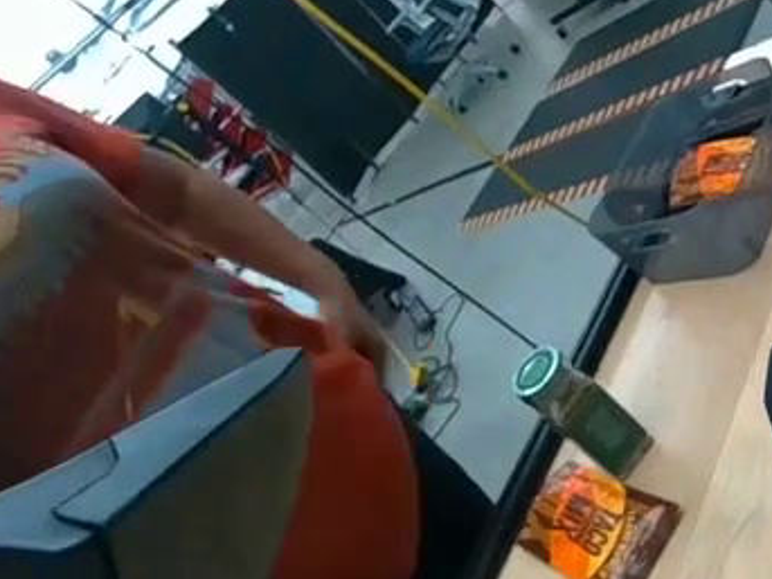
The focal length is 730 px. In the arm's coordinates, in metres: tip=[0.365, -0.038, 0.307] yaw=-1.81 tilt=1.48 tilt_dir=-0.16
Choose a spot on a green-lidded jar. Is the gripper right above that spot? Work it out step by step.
Green-lidded jar: at (570, 399)
Where the gripper would land: below the picture
Error right in the picture ≈ -0.120 m
Error up in the picture ≈ 0.323 m
Picture right, in the arm's axes = (cos(yaw), sin(yaw)) = (cos(-1.81), sin(-1.81)) = (-0.237, -0.972)
Picture up, in the arm's axes = (-sin(yaw), cos(yaw)) = (0.972, -0.237)
Move = error right × picture right + error up × picture up = -0.120 × (-0.237, -0.972) + 0.323 × (0.972, -0.237) = (0.342, 0.040) m
Target = tip + move = (0.365, -0.038) + (0.342, 0.040) = (0.707, 0.002) m
Length of the move = √(0.342² + 0.040²) = 0.344 m
Lined up (within 0.02 m)? 0.344 ≥ 0.02, so no
